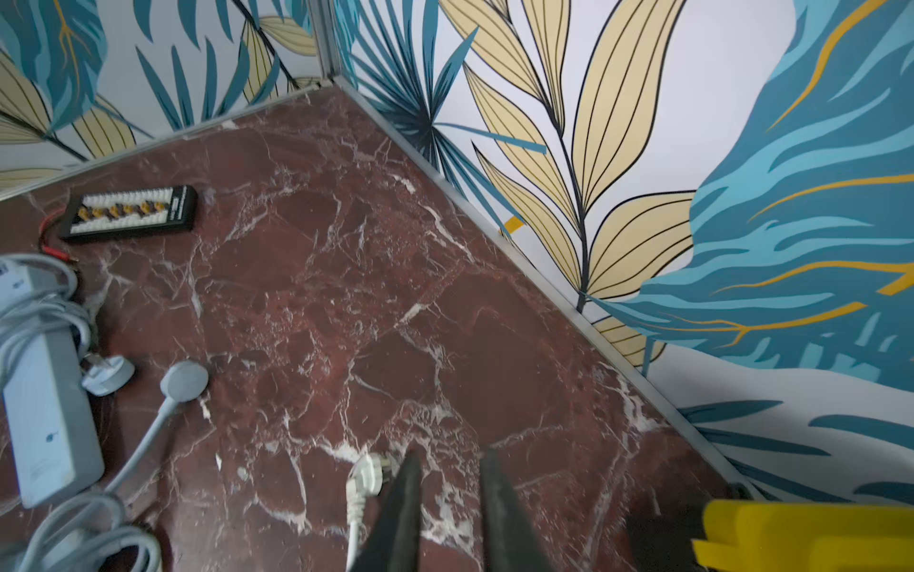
Query: By how much should the gripper move forward to bring its tips level with the plug at (109, 372) (cm)?
Result: 18.9 cm.
Query: Should the end effector go left or right so it's aligned with the plug at (109, 372)?
Result: Left.
